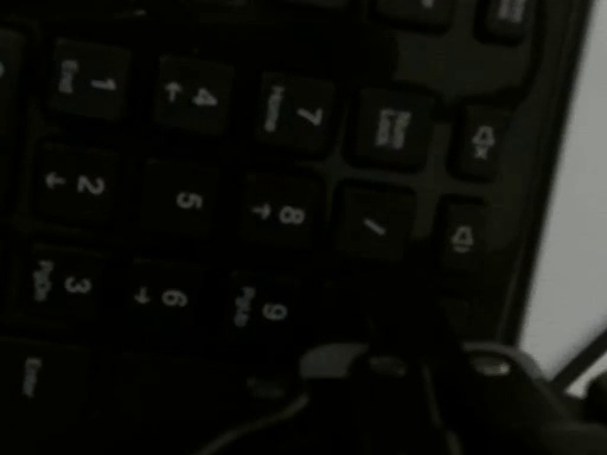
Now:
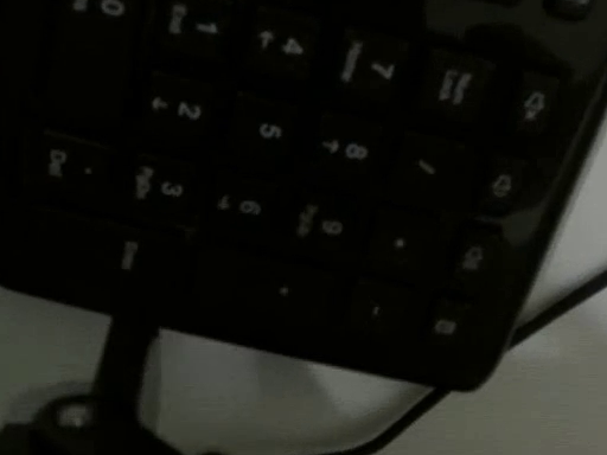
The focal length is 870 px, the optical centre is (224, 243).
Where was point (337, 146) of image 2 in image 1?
[269, 211]
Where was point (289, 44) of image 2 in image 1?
[201, 95]
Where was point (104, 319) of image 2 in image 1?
out of view
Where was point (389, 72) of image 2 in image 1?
[317, 118]
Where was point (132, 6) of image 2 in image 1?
[12, 66]
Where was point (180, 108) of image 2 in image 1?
[80, 183]
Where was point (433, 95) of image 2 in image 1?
[370, 140]
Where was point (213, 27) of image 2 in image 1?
[111, 83]
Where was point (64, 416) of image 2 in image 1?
on the gripper
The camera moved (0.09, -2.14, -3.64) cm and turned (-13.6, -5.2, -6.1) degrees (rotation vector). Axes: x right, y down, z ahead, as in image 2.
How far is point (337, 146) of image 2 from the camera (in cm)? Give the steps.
In image 1: (269, 211)
Lens distortion: small
Without the rotation = (269, 211) rotated by (13.6, 5.2, 6.1) degrees = (367, 7)
Disparity in y = 7 - 146 = -139 px
Pixels from centre = 7 - 243 = -236 px
Depth = (focal length * move down - pixels from centre * move ahead) / disparity = (870 * (-2.14) - (-236) * (-3.64)) / (-139) = (-1861.8 - 859.04) / (-139) = -2720.84 / (-139) = 19.6 cm
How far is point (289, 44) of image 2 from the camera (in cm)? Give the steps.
In image 1: (201, 95)
Lens distortion: small
Without the rotation = (201, 95) rotated by (13.6, 5.2, 6.1) degrees = (310, -129)
Disparity in y = -129 - 44 = -173 px
Pixels from centre = -129 - 243 = -372 px
Depth = (focal length * move down - pixels from centre * move ahead) / disparity = (870 * (-2.14) - (-372) * (-3.64)) / (-173) = (-1861.8 - 1354.08) / (-173) = -3215.88 / (-173) = 18.6 cm
